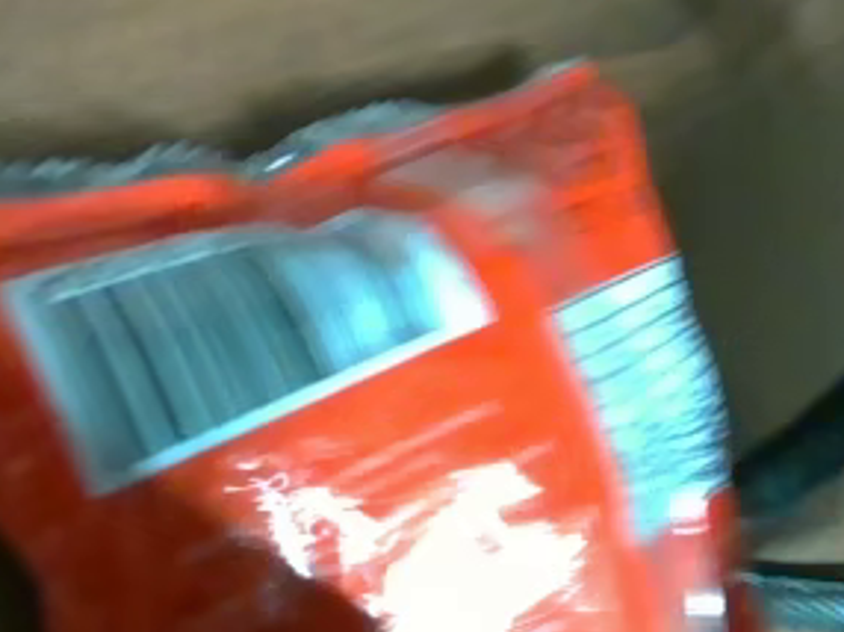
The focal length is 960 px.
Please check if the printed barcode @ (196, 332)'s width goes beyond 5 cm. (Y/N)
N.
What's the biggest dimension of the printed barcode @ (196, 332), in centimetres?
4.3 cm.
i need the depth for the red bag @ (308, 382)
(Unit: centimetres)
9.4 cm.
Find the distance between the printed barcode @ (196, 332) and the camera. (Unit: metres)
0.091 m.
